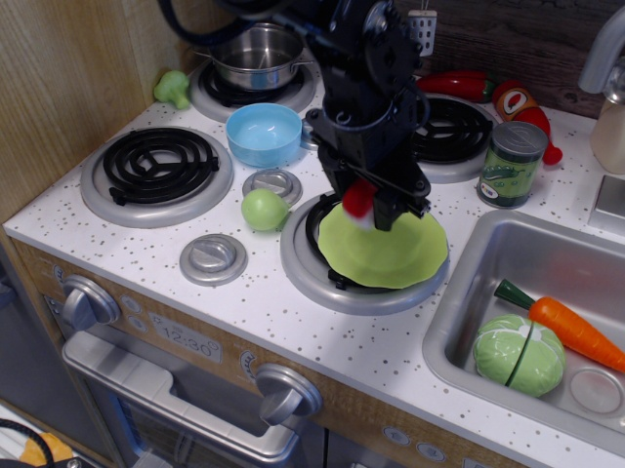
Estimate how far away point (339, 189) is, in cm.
43.2
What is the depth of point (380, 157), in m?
0.37
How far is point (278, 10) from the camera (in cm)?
20.8
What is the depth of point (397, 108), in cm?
34.4
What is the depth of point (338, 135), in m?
0.36
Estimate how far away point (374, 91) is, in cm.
31.3
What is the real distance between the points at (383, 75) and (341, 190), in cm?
14.9
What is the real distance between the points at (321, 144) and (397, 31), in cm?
12.5
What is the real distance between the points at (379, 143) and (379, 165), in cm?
1.7
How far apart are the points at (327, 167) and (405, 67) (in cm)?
10.9
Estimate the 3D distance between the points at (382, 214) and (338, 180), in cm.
5.0
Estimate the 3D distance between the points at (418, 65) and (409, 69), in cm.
1.1
